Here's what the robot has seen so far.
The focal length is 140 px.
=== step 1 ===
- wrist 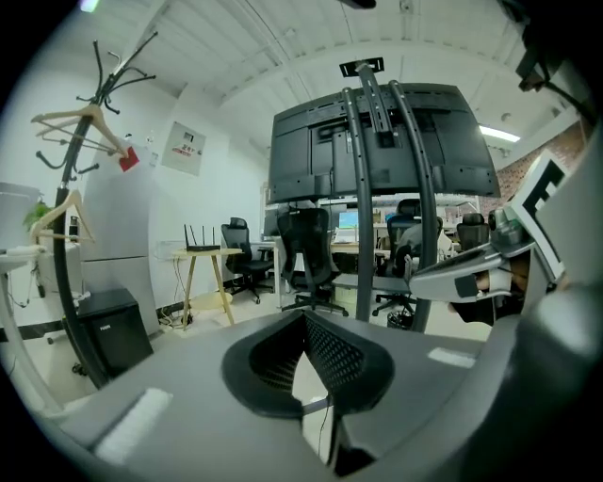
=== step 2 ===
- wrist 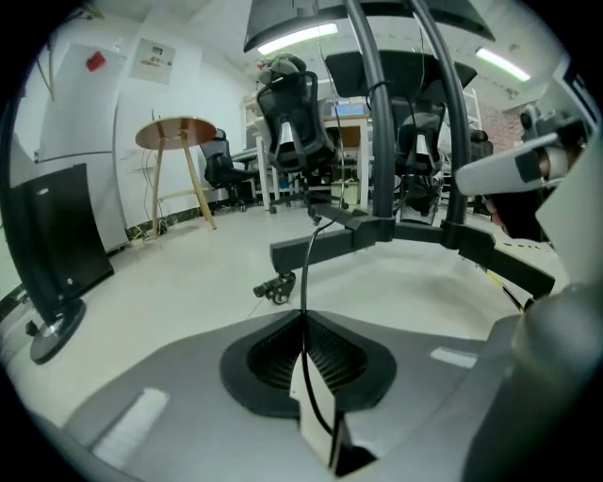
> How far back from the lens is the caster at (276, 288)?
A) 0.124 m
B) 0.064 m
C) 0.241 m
C
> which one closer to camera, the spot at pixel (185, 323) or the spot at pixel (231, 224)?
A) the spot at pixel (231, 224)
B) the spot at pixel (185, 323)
B
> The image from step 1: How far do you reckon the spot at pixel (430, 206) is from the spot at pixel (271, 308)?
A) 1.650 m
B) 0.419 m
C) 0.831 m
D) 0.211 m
A
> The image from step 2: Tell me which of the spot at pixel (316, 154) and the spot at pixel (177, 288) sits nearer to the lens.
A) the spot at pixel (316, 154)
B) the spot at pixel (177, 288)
B
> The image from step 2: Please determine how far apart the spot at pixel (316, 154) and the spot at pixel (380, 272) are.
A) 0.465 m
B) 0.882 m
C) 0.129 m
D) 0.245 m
B
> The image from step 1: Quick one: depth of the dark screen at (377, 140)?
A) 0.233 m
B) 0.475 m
B
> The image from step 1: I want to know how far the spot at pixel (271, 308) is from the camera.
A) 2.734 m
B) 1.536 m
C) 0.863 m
B
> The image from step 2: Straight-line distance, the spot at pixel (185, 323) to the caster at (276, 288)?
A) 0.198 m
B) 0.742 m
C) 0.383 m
A
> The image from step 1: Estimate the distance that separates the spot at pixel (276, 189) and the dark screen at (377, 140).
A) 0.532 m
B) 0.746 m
A
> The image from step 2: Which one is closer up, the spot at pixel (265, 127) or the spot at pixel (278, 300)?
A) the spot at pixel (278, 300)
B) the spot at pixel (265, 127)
A
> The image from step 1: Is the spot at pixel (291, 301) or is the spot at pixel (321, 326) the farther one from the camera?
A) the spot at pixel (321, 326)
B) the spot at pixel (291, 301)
B
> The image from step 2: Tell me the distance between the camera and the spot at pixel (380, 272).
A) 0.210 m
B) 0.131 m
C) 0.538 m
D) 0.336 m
D
